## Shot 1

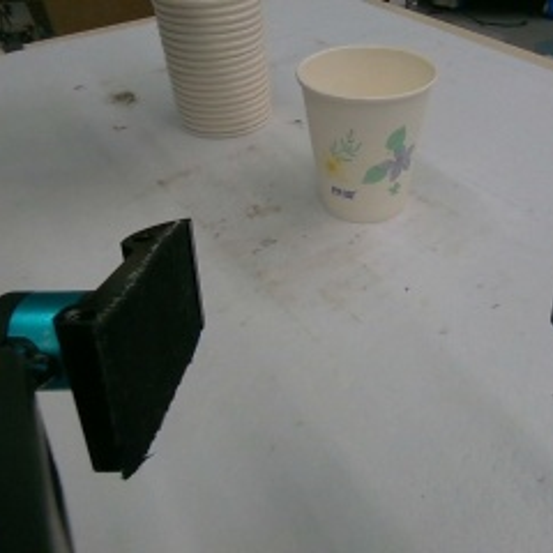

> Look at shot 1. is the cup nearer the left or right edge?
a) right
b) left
a)
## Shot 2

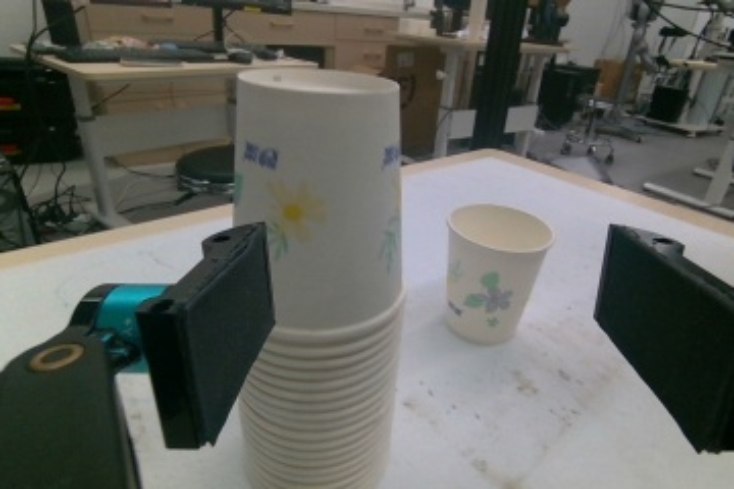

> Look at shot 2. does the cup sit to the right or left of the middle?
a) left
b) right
b)
